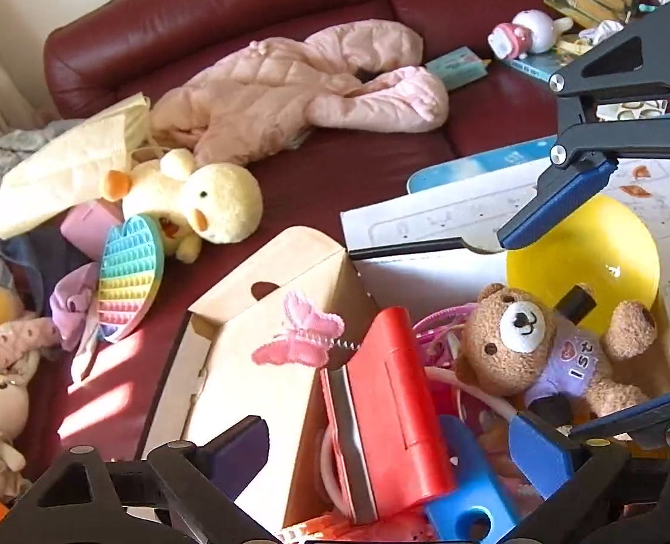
Query: Say the depth of the yellow plush duck @ (208, 201). Answer in centimeters. Format: JSON
Result: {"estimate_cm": 54.4}
Query: Give me the range from the camera to the red toy case @ (391, 410). Answer in centimeters. Format: JSON
Result: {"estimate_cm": 20.0}
Query: If you measured straight from the surface at (392, 150) to the yellow plastic bowl @ (601, 254) with a ruler, what would you get in centimeters? Format: JSON
Result: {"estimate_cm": 48.7}
Query: Estimate how far the yellow plush duck @ (208, 201) lies from the red toy case @ (391, 410) in the physical scene. Answer in centimeters. Format: JSON
Result: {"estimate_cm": 42.0}
Query: Which is at a greater distance from the camera, the surface at (141, 329) or the purple shirt @ (564, 369)? Format: JSON
Result: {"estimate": "surface at (141, 329)"}
Query: The yellow plastic bowl @ (601, 254) — depth in centimeters? Format: JSON
Result: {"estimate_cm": 25.6}
